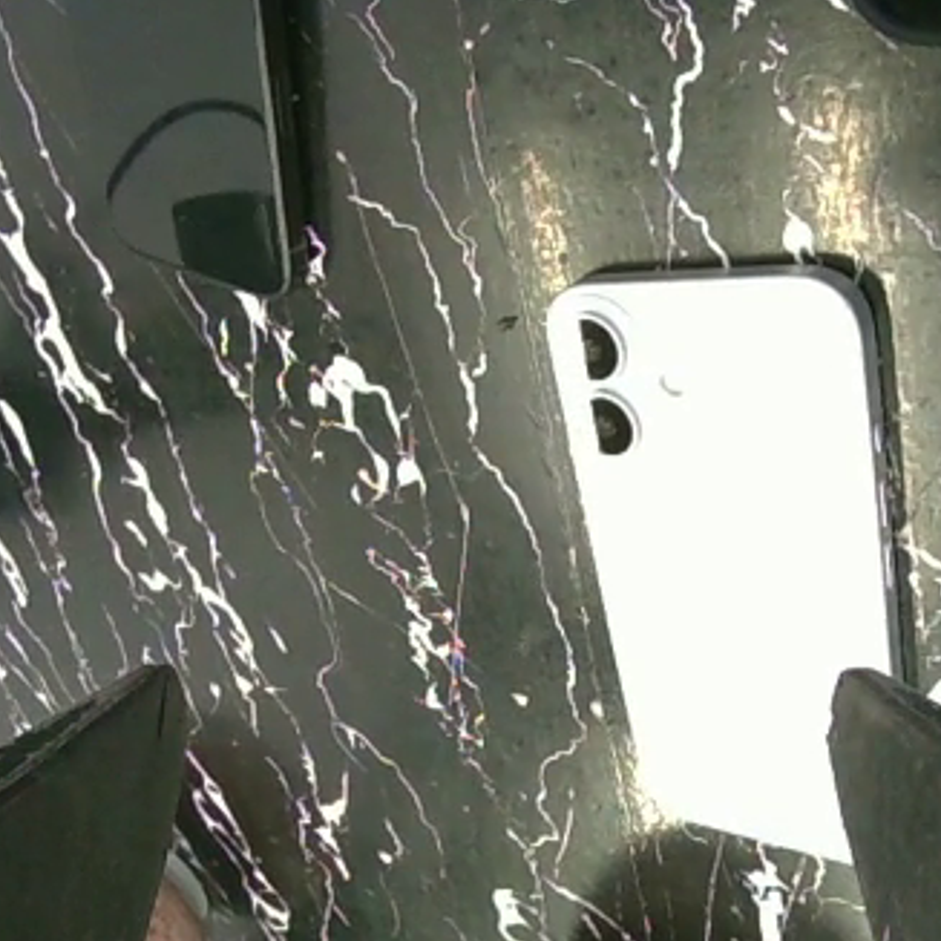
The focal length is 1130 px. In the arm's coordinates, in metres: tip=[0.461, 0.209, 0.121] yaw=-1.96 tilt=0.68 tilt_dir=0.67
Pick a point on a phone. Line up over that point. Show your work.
Phone: pixel (720, 395)
Where the gripper would land: (806, 410)
Offset right in the image ≈ -0.018 m
Offset up in the image ≈ -0.001 m
Image right, in the arm's axes = (cos(yaw), sin(yaw)) = (cos(-1.96), sin(-1.96)) = (-0.379, -0.925)
Image up, in the arm's axes = (-sin(yaw), cos(yaw)) = (0.925, -0.379)
Move = offset right · image right + offset up · image up = -0.018 · (-0.379, -0.925) + (-0.001) · (0.925, -0.379) = (0.006, 0.017) m
Goal = tip + move = (0.461, 0.209) + (0.006, 0.017) = (0.467, 0.226) m
Distance to move = √(0.006² + 0.017²) = 0.018 m
Already lined up (within 0.02 m)? 0.018 < 0.02, so yes
